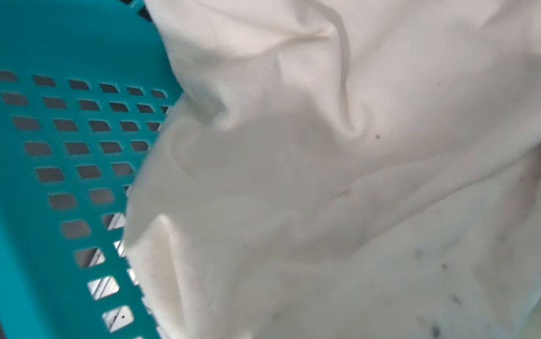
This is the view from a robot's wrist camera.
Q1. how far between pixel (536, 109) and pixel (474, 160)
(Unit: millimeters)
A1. 26mm

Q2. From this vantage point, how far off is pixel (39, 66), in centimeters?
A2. 16.5cm

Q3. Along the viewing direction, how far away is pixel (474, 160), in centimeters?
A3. 12.5cm

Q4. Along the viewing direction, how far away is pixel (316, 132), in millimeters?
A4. 171mm

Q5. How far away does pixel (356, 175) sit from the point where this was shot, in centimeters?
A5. 15.7cm

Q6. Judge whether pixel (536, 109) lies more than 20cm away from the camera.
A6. no

